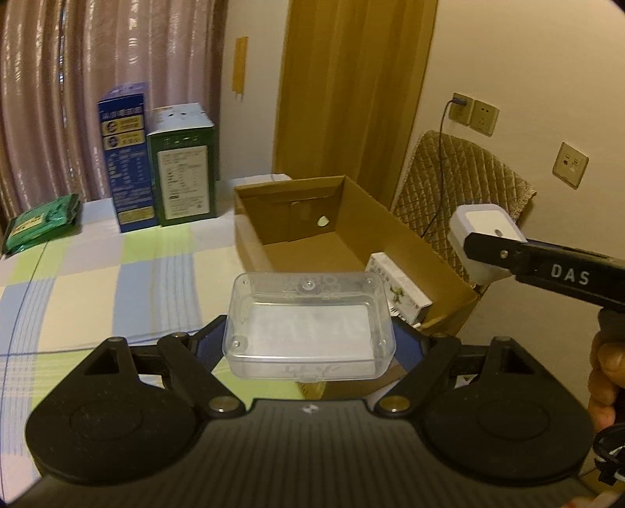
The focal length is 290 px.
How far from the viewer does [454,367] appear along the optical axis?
8.3 cm

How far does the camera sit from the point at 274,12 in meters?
0.59

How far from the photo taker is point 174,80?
1.11m

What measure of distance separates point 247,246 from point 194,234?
7.49 inches

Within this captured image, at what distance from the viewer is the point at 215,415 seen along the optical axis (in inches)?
2.18

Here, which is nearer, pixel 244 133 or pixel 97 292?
pixel 97 292

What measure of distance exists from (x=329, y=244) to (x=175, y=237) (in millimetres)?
304

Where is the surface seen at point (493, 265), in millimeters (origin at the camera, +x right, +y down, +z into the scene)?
(115, 10, 156)

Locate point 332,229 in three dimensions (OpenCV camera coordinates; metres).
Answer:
(0.045, -0.042, 0.598)

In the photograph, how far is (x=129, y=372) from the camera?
6.7 centimetres

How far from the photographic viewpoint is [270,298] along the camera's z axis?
0.14m

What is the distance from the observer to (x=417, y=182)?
875mm

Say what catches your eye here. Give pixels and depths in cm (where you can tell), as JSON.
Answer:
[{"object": "clear plastic box", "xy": [309, 324]}, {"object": "blue carton", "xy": [127, 160], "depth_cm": 43.9}, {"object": "green carton", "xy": [185, 172], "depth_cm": 50.5}, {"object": "night light", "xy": [481, 220], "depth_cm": 19.0}, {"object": "checked tablecloth", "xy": [117, 281], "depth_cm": 41.8}, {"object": "open cardboard box", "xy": [391, 230], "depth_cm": 44.0}]

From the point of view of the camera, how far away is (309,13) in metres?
0.54

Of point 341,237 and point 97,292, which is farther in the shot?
point 341,237

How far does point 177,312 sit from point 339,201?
1.157ft

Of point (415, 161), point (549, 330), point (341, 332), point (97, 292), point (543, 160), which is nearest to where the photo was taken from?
point (341, 332)

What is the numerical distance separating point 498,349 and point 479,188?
2.474 feet
